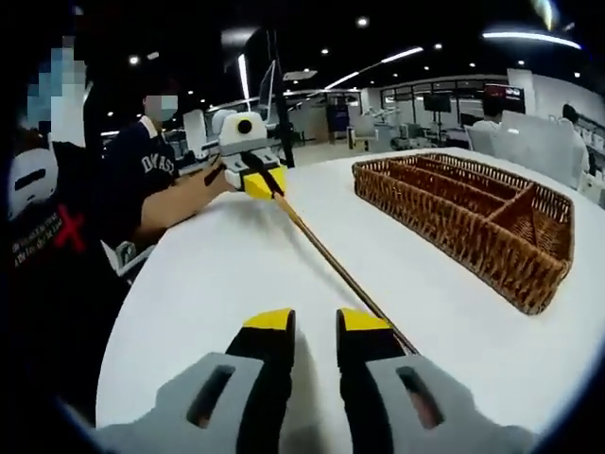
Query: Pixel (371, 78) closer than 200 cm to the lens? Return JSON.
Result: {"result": false}
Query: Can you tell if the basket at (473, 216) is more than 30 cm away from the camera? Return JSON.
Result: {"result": false}
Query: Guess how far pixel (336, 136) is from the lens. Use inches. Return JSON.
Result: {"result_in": 217.1}
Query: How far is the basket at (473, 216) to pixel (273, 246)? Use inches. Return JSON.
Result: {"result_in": 8.5}
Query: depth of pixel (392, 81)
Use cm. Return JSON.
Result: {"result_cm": 473.8}
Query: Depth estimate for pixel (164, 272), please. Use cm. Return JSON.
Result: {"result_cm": 20.8}
